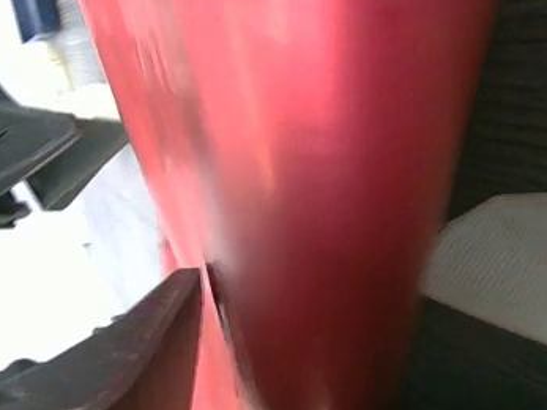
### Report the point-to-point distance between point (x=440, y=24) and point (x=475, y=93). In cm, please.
1.9

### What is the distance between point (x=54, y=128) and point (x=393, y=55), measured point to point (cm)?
25.7

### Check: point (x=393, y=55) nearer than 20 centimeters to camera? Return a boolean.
true

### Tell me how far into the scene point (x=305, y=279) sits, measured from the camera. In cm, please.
11.2

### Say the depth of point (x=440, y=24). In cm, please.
9.5

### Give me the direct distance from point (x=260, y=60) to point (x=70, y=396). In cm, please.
6.0

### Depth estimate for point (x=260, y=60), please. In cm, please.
10.4

